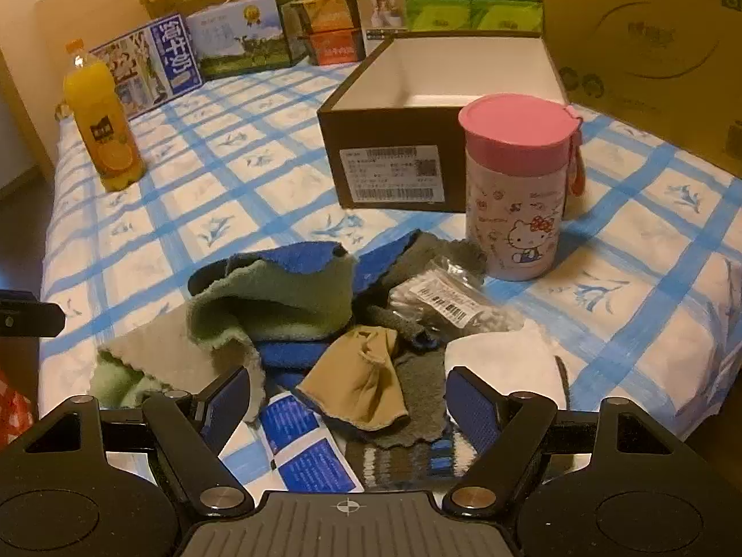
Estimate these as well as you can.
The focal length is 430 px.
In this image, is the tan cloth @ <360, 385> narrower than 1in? No
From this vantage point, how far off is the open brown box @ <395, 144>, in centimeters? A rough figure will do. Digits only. 40
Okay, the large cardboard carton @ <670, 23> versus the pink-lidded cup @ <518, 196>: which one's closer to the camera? pink-lidded cup
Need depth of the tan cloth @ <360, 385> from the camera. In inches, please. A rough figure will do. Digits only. 10
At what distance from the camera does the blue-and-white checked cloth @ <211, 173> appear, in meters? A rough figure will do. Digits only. 0.62
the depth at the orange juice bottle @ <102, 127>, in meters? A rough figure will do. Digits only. 0.59
